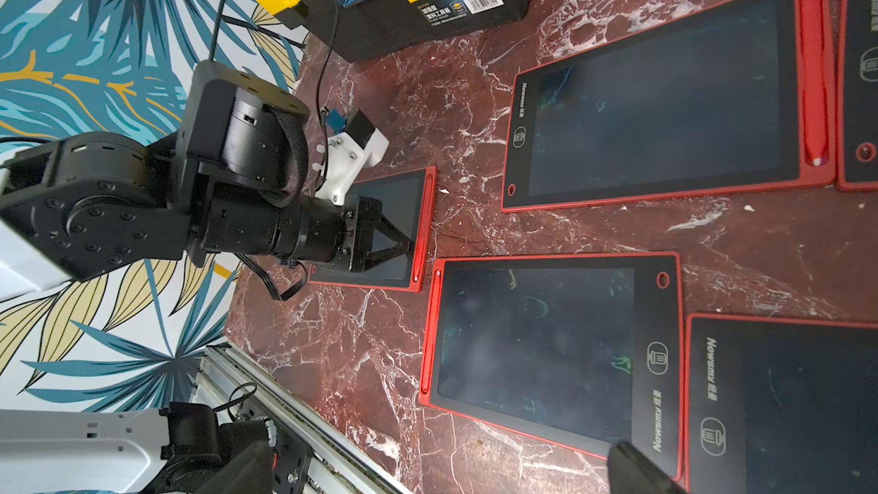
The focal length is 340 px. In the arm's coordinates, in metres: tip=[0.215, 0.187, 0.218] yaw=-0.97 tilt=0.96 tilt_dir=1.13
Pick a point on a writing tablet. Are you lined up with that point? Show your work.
Writing tablet: at (808, 439)
Spot straight below the gripper: (598, 416)
Offset right in the picture ~ 0.109 m
Offset up in the picture ~ -0.006 m
Picture right, in the arm's axes = (cos(yaw), sin(yaw)) = (cos(-0.97), sin(-0.97)) = (0.565, -0.825)
Picture up, in the arm's axes = (-sin(yaw), cos(yaw)) = (0.825, 0.565)
Move = offset right * picture right + offset up * picture up = 0.109 * (0.565, -0.825) + (-0.006) * (0.825, 0.565) = (0.057, -0.093) m
New position = tip + move = (0.215, 0.187) + (0.057, -0.093) = (0.272, 0.094) m
Distance to move = sqrt(0.057**2 + (-0.093)**2) = 0.109 m
Lined up (within 0.02 m)? 0.109 >= 0.02, so no
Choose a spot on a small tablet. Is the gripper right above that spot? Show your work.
Small tablet: at (551, 355)
Spot straight below the gripper: (598, 416)
Offset right in the picture ~ -0.032 m
Offset up in the picture ~ 0.042 m
Picture right, in the arm's axes = (cos(yaw), sin(yaw)) = (cos(-0.97), sin(-0.97)) = (0.565, -0.825)
Picture up, in the arm's axes = (-sin(yaw), cos(yaw)) = (0.825, 0.565)
Move = offset right * picture right + offset up * picture up = -0.032 * (0.565, -0.825) + 0.042 * (0.825, 0.565) = (0.017, 0.050) m
New position = tip + move = (0.215, 0.187) + (0.017, 0.050) = (0.232, 0.237) m
Distance to move = sqrt(0.017**2 + 0.050**2) = 0.053 m
Lined up (within 0.02 m)? 0.053 >= 0.02, so no
